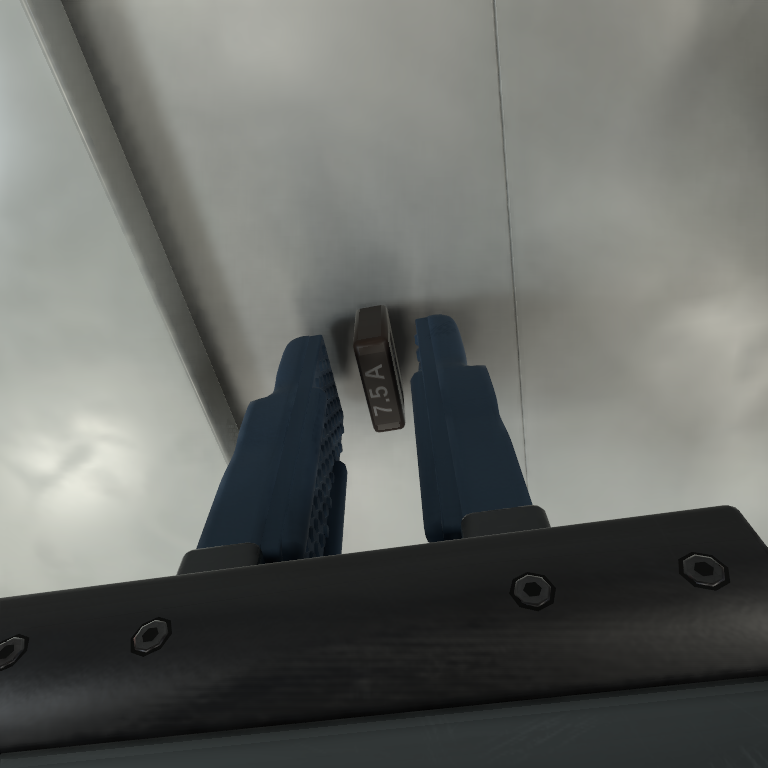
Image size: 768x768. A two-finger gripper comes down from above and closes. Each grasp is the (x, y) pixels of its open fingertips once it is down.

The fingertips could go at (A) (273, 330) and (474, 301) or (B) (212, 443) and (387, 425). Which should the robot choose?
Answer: A

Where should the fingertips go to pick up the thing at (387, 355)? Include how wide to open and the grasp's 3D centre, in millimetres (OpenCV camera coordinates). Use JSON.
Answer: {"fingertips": [[325, 366], [436, 347]], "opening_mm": 32, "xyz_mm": [-1, -8, 156]}

